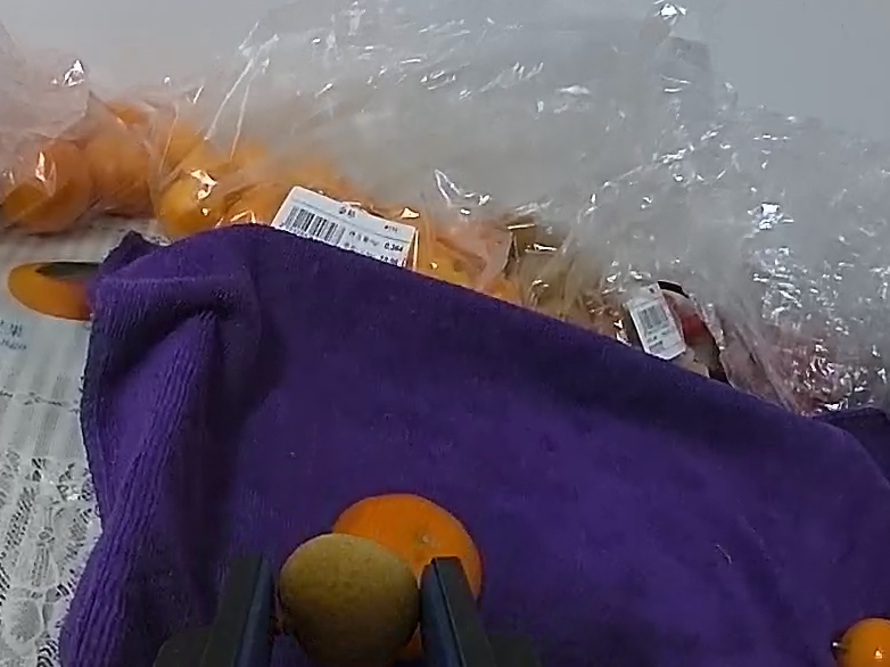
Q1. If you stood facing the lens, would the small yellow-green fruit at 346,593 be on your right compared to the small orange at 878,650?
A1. yes

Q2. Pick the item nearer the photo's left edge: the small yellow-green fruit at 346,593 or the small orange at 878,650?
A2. the small yellow-green fruit

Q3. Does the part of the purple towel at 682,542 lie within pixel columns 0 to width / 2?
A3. no

